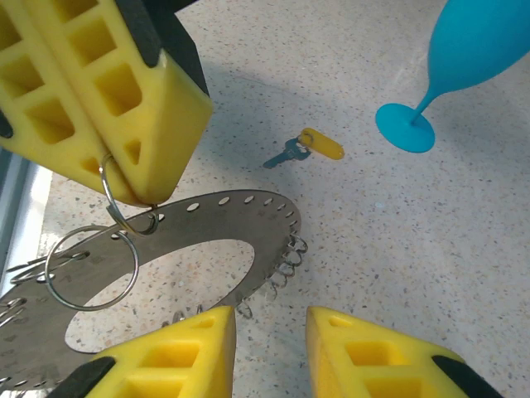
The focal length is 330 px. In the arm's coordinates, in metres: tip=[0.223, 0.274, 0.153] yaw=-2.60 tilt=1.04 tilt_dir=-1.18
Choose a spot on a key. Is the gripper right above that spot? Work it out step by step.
Key: pixel (293, 151)
Spot straight below the gripper: (220, 368)
Offset right in the picture ≈ 0.058 m
Offset up in the picture ≈ 0.191 m
Picture right, in the arm's axes = (cos(yaw), sin(yaw)) = (cos(-2.60), sin(-2.60)) = (-0.857, -0.516)
Picture up, in the arm's axes = (-sin(yaw), cos(yaw)) = (0.516, -0.857)
Move = offset right × picture right + offset up × picture up = 0.058 × (-0.857, -0.516) + 0.191 × (0.516, -0.857) = (0.049, -0.194) m
New position = tip + move = (0.223, 0.274) + (0.049, -0.194) = (0.272, 0.080) m
Length of the move = √(0.049² + (-0.194)²) = 0.200 m
Lined up (within 0.02 m)? 0.200 ≥ 0.02, so no
